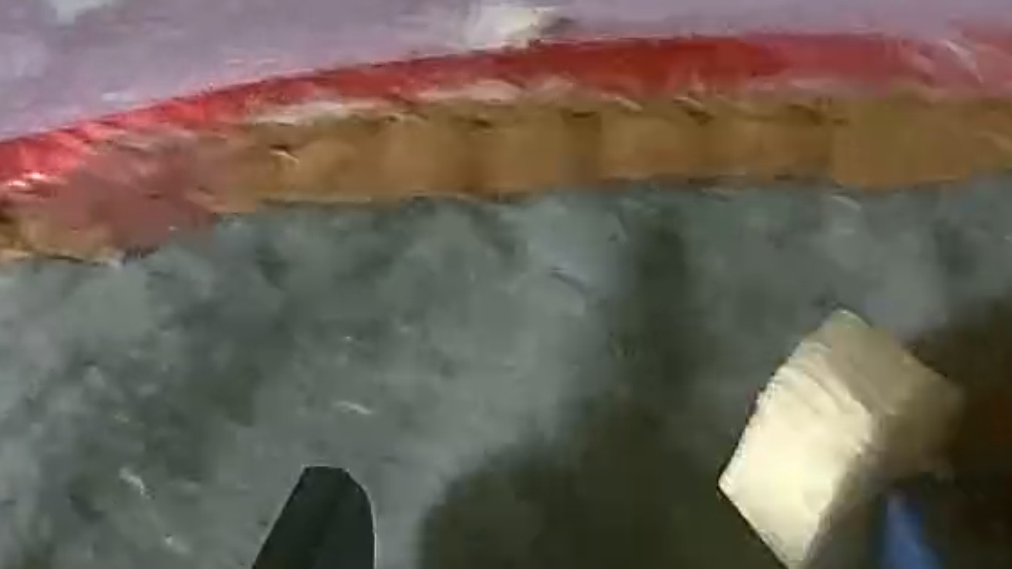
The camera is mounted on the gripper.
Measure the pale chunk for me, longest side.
1 inch
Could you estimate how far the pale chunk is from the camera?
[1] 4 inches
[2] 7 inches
[1] 4 inches
